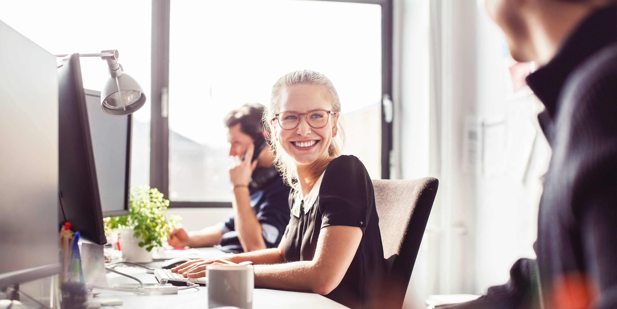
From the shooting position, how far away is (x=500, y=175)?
2.04 m

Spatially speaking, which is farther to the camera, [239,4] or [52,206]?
[239,4]

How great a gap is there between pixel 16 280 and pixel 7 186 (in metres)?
0.12

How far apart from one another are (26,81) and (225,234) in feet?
4.91

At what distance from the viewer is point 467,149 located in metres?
2.26

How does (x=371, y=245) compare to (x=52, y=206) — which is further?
(x=371, y=245)

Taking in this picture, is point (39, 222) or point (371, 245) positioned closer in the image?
point (39, 222)

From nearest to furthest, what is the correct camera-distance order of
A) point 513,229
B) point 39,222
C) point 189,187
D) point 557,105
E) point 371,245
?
point 557,105 < point 39,222 < point 371,245 < point 513,229 < point 189,187

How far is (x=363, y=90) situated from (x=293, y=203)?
1562 millimetres

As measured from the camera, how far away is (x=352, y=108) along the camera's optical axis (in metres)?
2.70

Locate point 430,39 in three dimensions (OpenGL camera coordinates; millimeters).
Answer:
(666, 626, -2377)

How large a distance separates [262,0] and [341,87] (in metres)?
0.73

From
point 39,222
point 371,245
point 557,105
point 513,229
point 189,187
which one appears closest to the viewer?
point 557,105

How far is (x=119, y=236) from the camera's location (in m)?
1.47

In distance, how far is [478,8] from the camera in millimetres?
2264

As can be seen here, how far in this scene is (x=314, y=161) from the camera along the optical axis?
123cm

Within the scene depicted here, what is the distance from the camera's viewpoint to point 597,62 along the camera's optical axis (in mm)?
403

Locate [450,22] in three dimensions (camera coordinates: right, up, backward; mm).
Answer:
(746, 691, -2287)

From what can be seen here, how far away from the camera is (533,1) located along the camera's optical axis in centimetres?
48

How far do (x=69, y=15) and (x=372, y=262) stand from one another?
6.91ft

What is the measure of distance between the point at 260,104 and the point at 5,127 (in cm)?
154

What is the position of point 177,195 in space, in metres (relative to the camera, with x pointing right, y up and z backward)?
(-0.78, -0.24, -2.59)

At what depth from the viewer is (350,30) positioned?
9.22ft
